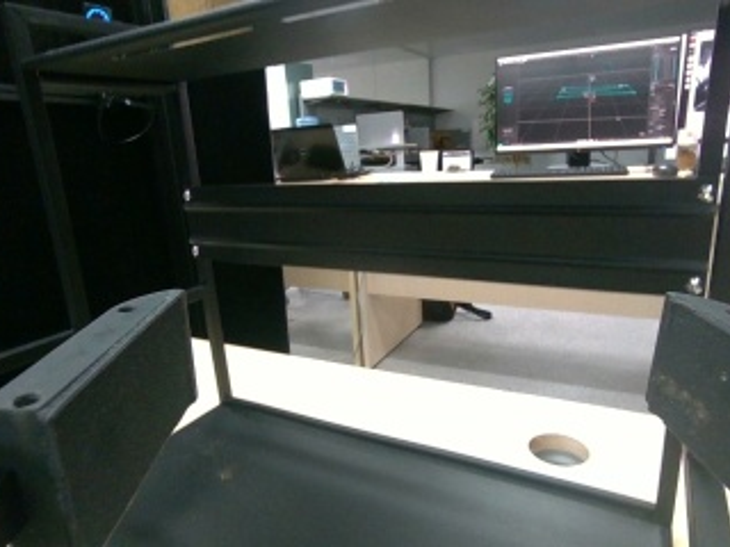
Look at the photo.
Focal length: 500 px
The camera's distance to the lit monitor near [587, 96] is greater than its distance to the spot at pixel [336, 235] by 155 cm.
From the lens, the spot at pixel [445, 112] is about 530 cm away.
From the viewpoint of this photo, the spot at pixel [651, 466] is 33 cm away.
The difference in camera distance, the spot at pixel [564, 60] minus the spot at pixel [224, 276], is 40 cm.
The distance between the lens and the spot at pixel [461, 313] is 263 cm.
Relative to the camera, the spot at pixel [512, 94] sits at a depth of 198 cm.
